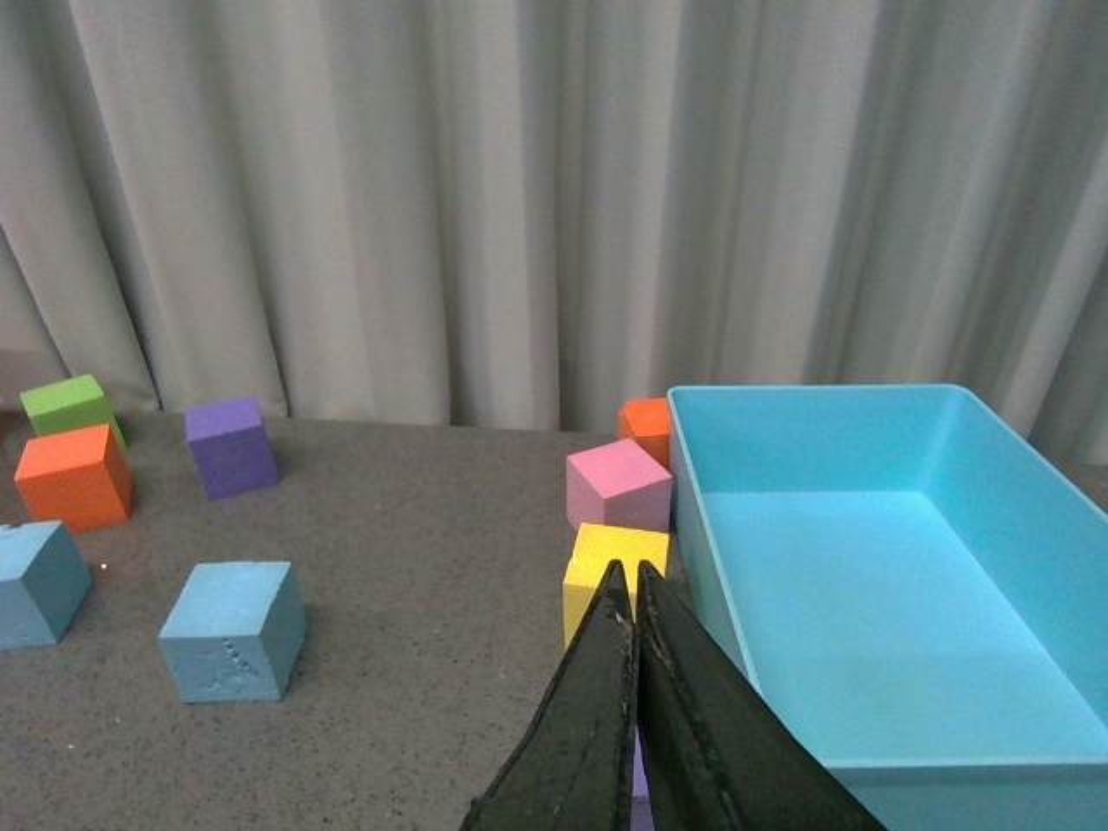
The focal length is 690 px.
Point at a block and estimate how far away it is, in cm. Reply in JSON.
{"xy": [236, 624], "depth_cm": 39.2}
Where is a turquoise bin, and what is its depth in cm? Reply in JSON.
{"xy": [897, 570], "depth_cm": 51.2}
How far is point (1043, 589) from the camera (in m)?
0.45
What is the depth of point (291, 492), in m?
0.60
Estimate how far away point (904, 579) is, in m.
0.50
